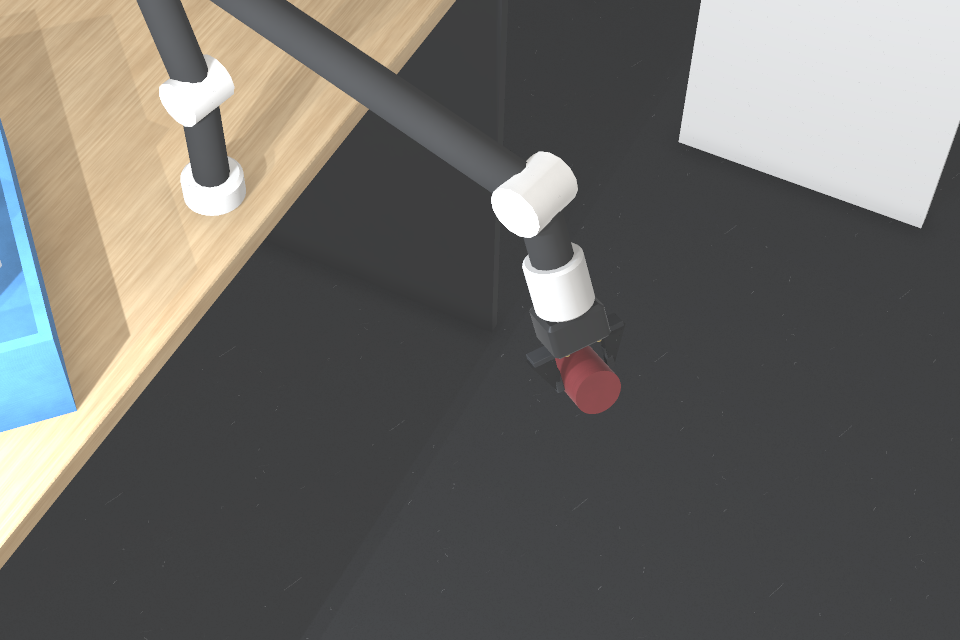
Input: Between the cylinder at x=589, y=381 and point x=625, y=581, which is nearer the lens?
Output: cylinder at x=589, y=381
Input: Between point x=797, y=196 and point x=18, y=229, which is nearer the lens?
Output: point x=18, y=229
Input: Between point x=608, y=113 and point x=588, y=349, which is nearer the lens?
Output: point x=588, y=349
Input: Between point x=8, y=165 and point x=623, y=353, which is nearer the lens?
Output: point x=8, y=165
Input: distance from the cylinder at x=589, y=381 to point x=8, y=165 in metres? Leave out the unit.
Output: 0.66
